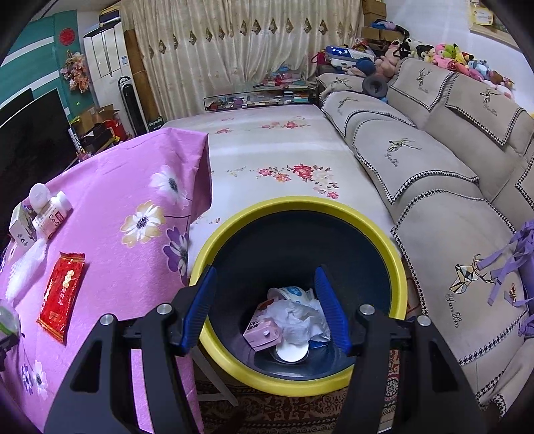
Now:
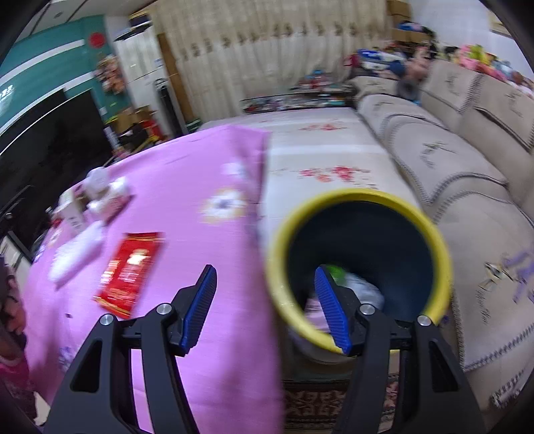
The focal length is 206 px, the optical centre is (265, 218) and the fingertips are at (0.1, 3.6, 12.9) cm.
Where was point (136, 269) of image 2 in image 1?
[65, 291]
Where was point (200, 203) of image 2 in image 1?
[123, 220]
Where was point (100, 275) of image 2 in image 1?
[42, 296]
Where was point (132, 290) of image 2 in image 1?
[63, 313]
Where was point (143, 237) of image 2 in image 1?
[71, 258]
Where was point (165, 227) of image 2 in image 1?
[89, 248]
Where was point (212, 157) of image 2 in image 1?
[144, 166]
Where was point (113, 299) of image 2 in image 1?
[50, 321]
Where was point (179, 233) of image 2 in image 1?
[99, 255]
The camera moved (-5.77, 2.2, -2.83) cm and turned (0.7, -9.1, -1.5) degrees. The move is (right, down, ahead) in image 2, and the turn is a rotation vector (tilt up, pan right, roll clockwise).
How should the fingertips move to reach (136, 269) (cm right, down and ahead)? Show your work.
Match in image 1: (65, 291)
Lens distortion: too large to triangulate
Depth by eye: about 20.2 cm
Right of the camera: about -15.2 cm
Down from the camera: about 6.0 cm
Offset = (right, down, depth) - fingertips = (-15.2, 6.0, 20.2) - (0.1, 3.6, 12.9) = (-15.3, 2.4, 7.3) cm
Between the fingers? no
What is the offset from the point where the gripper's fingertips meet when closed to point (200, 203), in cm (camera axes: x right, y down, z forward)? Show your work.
Match in image 1: (123, 220)
Lens distortion: too large to triangulate
Depth by eye: about 26.7 cm
Right of the camera: about -8.7 cm
Down from the camera: about -2.1 cm
Offset = (right, down, depth) - fingertips = (-8.7, -2.1, 26.7) - (0.1, 3.6, 12.9) = (-8.8, -5.7, 13.8) cm
Between the fingers? no
